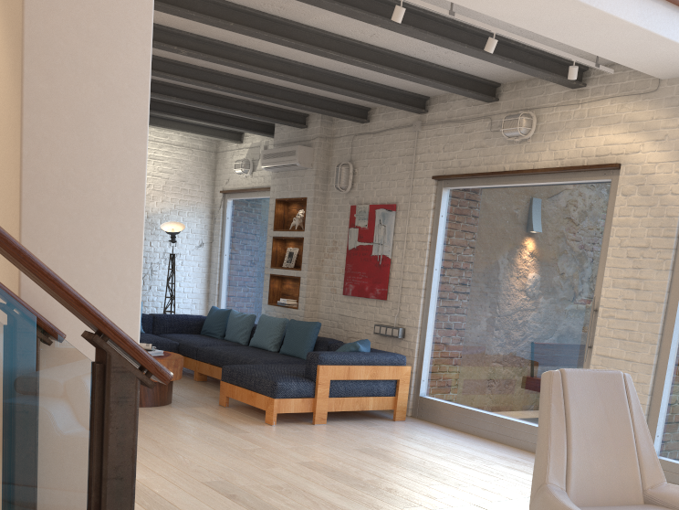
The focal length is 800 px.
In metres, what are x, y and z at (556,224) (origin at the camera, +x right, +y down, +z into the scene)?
(1.77, -0.23, 6.76)

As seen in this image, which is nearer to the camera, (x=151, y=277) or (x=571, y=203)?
(x=571, y=203)

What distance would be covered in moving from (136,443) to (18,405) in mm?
304

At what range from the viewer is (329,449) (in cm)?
599

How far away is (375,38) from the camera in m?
6.34

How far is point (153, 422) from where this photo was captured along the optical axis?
6.40 meters

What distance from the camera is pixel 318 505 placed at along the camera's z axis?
14.6 feet

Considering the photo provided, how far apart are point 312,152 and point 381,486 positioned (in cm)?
501

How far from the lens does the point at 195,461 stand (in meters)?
5.24

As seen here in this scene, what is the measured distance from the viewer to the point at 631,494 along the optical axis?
355cm

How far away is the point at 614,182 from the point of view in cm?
629

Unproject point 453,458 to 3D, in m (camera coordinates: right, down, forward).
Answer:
(0.89, 1.56, 6.06)

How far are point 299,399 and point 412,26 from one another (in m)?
3.07

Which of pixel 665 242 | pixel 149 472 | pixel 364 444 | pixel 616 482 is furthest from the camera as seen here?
pixel 364 444

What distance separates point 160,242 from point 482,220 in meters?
5.20

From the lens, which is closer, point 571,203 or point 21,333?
point 21,333

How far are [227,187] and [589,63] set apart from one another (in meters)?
6.28

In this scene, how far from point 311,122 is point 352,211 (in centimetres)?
121

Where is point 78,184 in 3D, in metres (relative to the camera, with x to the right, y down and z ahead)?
(-0.91, -0.24, 2.89)

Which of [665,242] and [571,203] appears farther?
[571,203]

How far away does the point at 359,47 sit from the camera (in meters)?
6.48

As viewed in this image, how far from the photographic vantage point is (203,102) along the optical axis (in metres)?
8.69

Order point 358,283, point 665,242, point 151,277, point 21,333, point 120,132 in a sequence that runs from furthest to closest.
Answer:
point 151,277
point 358,283
point 665,242
point 120,132
point 21,333
